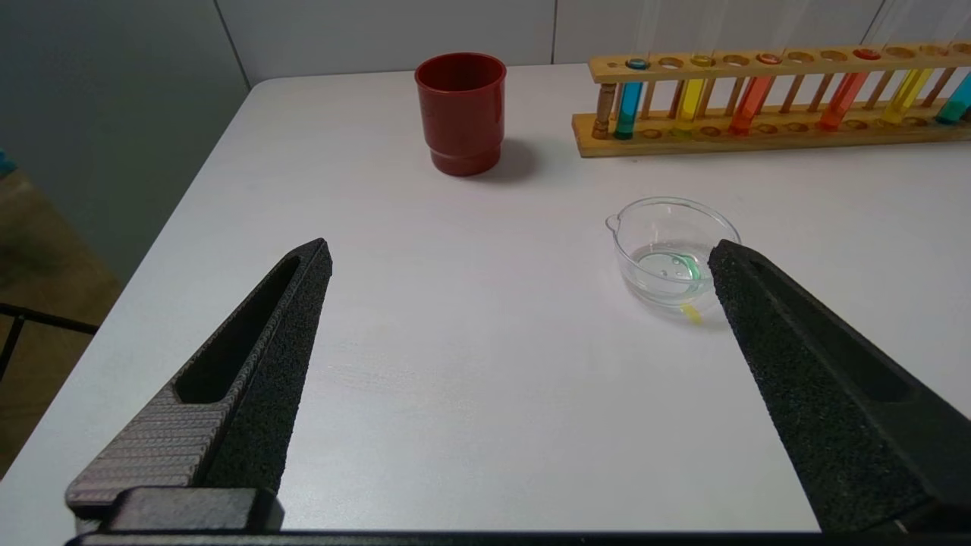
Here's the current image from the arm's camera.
Left/right direction to push the blue tube @ (632, 88) to the dark red cup: left.
Centring the yellow tube @ (912, 84) horizontally in the photo means moving it to the left.
